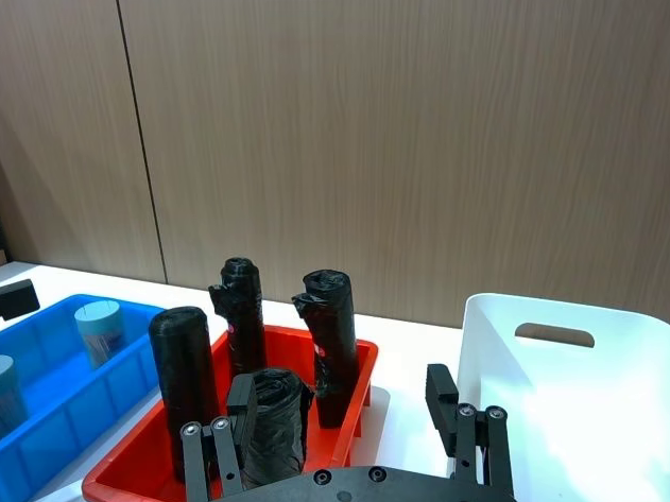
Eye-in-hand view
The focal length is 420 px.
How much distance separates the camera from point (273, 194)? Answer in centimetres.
63.1
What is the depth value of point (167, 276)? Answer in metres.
0.754
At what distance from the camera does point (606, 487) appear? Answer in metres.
0.368
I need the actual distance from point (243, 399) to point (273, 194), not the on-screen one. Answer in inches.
20.0
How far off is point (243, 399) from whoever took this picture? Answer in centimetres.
14.5
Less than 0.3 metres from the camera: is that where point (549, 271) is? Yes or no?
No
